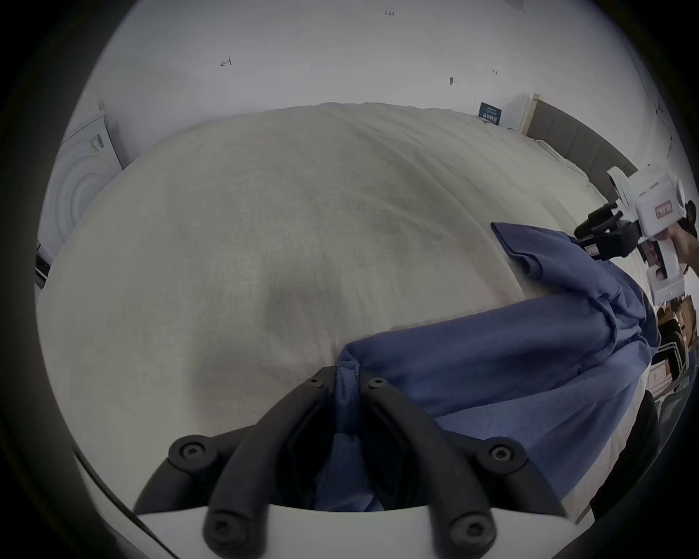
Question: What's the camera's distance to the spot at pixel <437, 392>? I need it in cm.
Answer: 9.8 centimeters

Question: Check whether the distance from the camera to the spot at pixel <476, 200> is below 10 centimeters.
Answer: No

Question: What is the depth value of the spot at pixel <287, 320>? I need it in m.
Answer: 0.114 meters

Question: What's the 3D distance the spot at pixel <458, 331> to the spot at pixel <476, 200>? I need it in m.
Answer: 0.170 meters

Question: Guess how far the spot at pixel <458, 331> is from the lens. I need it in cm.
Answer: 11.0 centimeters

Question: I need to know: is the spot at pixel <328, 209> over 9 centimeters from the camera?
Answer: Yes

